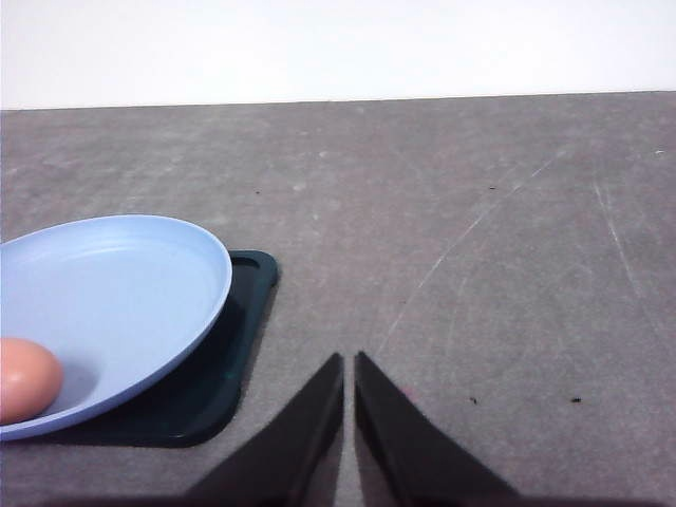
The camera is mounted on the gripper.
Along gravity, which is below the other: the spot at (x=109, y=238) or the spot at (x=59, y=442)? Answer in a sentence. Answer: Of the spot at (x=109, y=238) and the spot at (x=59, y=442), the spot at (x=59, y=442) is lower.
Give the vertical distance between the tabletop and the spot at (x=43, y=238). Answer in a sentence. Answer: Relative to the tabletop, the height of the spot at (x=43, y=238) is 2.9 cm.
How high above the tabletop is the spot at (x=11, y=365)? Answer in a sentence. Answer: The spot at (x=11, y=365) is 4.3 cm above the tabletop.
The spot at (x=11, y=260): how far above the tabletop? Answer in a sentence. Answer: Measured up from the tabletop, the spot at (x=11, y=260) is at 2.5 cm.
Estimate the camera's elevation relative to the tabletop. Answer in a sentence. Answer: The camera is 21.3 cm above the tabletop.
